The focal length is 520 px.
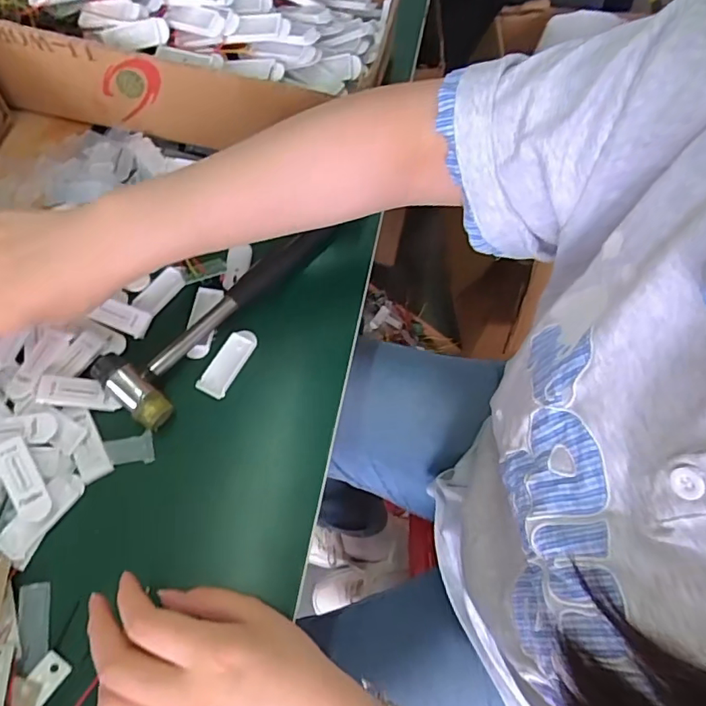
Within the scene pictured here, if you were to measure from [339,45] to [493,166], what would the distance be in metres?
0.227

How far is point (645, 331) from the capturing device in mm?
248

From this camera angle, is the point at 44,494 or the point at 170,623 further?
the point at 44,494

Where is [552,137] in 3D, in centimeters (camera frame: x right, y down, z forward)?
(10.1, -10.9, 27.1)

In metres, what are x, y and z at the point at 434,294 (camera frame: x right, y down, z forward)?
(0.204, -0.147, 1.334)

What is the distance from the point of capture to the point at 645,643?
0.215 m

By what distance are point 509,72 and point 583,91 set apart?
5.5 centimetres

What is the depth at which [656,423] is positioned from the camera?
238 millimetres

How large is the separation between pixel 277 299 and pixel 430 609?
0.336 meters

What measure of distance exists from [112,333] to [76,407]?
0.205ft

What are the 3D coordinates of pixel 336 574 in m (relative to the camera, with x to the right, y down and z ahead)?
(-0.028, 0.355, 0.835)

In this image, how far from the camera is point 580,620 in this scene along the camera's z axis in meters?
0.252

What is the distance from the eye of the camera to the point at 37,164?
44.7 cm

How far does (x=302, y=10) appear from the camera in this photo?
0.442 m

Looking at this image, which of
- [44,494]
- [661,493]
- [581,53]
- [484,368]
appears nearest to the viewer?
[661,493]

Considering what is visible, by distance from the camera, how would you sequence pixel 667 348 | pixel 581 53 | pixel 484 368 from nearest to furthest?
pixel 667 348, pixel 581 53, pixel 484 368

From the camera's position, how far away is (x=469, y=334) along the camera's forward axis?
1.142 metres

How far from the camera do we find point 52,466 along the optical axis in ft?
1.089

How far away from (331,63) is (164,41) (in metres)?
0.138

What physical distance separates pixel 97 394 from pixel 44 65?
0.959 feet

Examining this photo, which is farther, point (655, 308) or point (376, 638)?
point (376, 638)

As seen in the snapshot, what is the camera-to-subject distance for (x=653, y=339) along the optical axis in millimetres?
246

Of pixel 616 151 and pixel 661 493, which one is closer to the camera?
pixel 661 493
